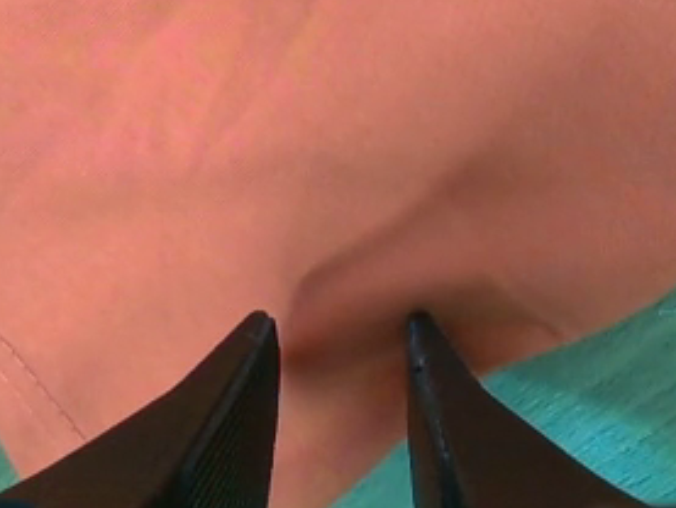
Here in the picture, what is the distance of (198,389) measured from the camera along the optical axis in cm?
11.2

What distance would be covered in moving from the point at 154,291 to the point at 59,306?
21 millimetres

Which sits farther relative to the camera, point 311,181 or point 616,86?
point 311,181

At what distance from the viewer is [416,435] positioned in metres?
0.129

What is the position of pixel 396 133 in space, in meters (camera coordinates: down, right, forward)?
(-0.018, 0.009, 0.138)

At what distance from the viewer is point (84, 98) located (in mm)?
157

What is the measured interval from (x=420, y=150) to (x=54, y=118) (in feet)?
0.208

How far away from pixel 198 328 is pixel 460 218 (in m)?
0.052

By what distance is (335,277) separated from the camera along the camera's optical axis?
0.495ft

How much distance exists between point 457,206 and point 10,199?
80 millimetres

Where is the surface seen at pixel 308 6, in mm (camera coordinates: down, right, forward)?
(-36, -4, 139)

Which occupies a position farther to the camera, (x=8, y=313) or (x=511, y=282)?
(x=8, y=313)

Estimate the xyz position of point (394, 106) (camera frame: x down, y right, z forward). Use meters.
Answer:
(-0.021, 0.008, 0.137)

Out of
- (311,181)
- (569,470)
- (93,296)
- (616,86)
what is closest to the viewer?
(569,470)

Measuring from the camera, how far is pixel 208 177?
0.155m

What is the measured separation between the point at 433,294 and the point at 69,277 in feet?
0.222

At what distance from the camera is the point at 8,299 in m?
0.179

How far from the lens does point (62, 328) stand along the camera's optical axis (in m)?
0.176

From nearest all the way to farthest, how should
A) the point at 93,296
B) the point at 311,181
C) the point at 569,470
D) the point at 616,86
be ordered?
the point at 569,470
the point at 616,86
the point at 311,181
the point at 93,296

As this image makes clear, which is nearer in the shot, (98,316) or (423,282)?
(423,282)

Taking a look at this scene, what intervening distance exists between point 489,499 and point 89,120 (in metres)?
0.105

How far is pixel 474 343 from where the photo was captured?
0.487 feet

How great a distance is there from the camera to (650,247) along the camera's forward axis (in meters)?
0.132
